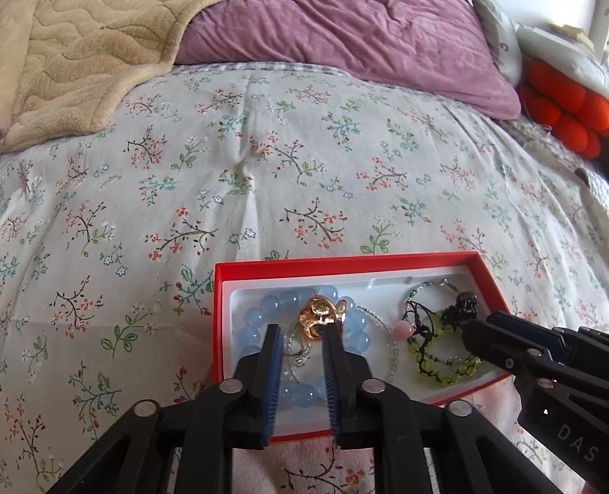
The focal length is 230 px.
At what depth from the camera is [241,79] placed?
33.4cm

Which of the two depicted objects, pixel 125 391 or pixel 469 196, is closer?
pixel 125 391

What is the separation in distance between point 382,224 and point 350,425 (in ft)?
0.68

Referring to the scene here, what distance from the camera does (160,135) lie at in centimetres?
27.2

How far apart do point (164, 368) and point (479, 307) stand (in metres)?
0.21

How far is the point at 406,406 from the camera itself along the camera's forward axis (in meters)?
0.07

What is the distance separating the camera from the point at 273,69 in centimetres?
37.8

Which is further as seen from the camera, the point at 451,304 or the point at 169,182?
the point at 169,182

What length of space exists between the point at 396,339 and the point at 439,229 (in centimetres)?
15.2

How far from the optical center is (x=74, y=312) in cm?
15.8

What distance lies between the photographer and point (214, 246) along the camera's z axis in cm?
21.2

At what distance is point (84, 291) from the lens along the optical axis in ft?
0.56

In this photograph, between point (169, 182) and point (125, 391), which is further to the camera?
point (169, 182)

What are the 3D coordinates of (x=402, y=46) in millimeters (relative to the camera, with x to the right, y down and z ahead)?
(203, -434, 434)

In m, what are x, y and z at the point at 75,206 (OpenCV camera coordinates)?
(-0.247, -0.054, 0.222)

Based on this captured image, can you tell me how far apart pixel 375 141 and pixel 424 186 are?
79mm

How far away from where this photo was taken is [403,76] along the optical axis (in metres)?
0.46
